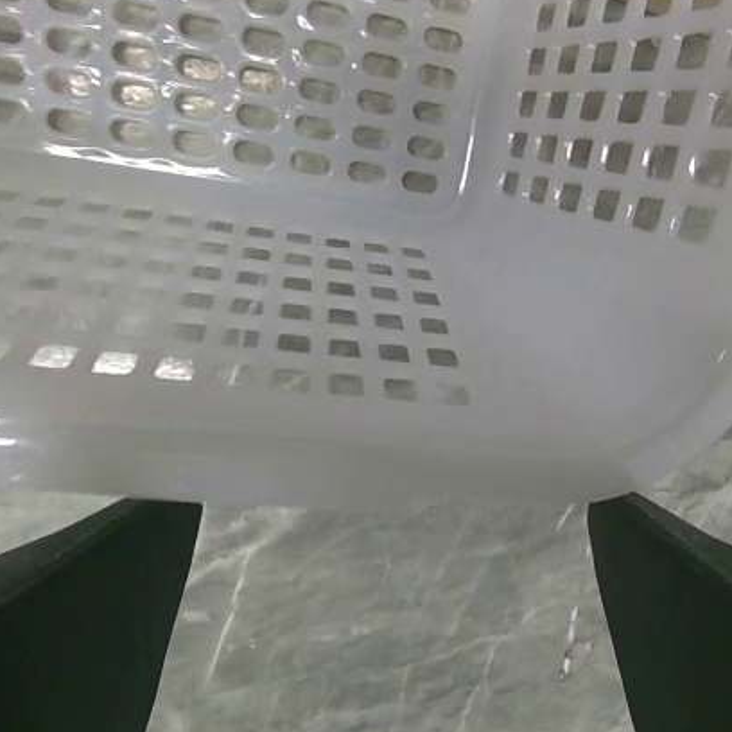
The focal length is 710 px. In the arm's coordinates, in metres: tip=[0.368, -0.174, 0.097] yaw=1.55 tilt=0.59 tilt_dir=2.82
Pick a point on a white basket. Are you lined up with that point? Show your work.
White basket: pixel (307, 239)
Going straight down, the gripper lands at: (353, 385)
Error right in the image ≈ -0.014 m
Error up in the image ≈ 0.049 m
Image right, in the arm's axes = (cos(yaw), sin(yaw)) = (cos(1.55), sin(1.55)) = (0.021, 1.000)
Image up, in the arm's axes = (-sin(yaw), cos(yaw)) = (-1.000, 0.021)
Move = error right * image right + error up * image up = -0.014 * (0.021, 1.000) + 0.049 * (-1.000, 0.021) = (-0.049, -0.013) m
Goal = tip + move = (0.368, -0.174) + (-0.049, -0.013) = (0.319, -0.187) m
Length of the move = sqrt((-0.049)^2 + (-0.013)^2) = 0.051 m
Lined up (within 0.02 m)? 0.051 >= 0.02, so no
